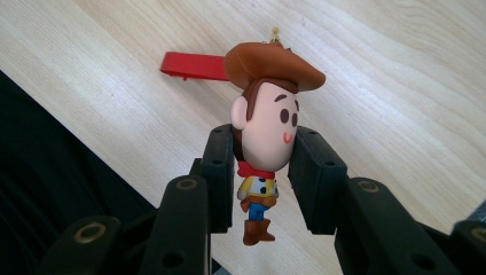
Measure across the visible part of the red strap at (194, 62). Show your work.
True size ≈ 1.9 cm
Edges: (193, 77), (195, 54)
Size in pixels = sqrt((195 - 193)^2 + (77 - 54)^2) = 23 px
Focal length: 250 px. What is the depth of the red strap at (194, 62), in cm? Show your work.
Depth = focal length * true size / size in pixels = 250 * 1.9 / 23 = 20.7 cm
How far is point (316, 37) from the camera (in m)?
0.22
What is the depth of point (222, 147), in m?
0.09
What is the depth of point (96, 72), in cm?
22.7
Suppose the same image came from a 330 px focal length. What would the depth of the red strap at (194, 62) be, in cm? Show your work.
Depth = focal length * true size / size in pixels = 330 * 1.9 / 23 = 27.3 cm
